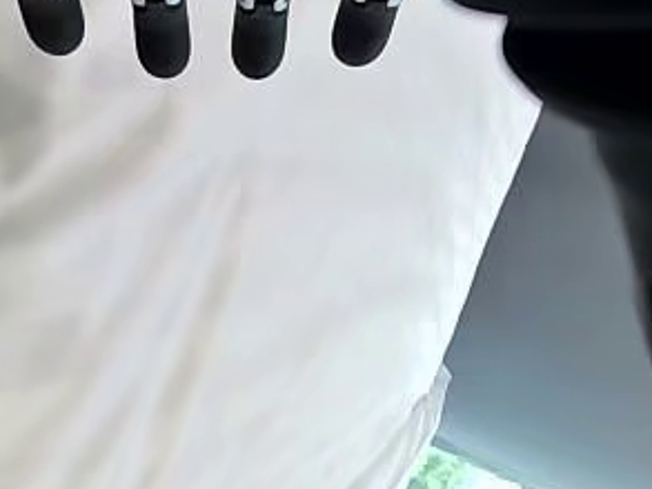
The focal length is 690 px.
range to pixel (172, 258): 11.6 inches
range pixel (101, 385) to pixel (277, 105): 5.9 inches
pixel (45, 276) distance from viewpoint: 9.4 inches
